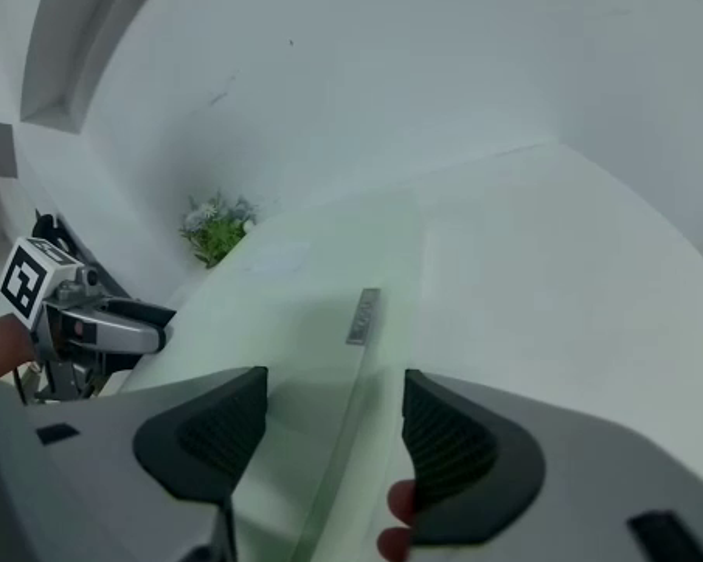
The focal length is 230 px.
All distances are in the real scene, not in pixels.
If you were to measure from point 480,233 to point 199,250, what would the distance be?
53.3 centimetres

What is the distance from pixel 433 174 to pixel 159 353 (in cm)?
43.1

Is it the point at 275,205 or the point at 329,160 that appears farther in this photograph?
the point at 275,205

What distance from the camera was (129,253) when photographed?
23.06 inches

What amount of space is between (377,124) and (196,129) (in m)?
0.372

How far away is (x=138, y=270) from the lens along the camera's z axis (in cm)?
61.5

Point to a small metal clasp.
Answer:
(363, 315)

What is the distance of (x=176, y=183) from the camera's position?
472mm

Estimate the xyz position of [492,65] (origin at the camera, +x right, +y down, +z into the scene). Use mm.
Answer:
(209, -299, 228)

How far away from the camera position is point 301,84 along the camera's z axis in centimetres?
29.3

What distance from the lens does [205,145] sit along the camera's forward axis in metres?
0.388

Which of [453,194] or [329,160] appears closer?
[453,194]

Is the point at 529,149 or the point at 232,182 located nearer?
the point at 529,149

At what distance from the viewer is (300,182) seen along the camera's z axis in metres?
0.423

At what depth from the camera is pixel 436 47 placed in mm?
228

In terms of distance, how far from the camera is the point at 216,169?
0.429 metres

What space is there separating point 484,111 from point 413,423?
40.6 centimetres

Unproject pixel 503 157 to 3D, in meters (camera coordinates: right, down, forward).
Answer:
(0.240, -0.186, 0.302)
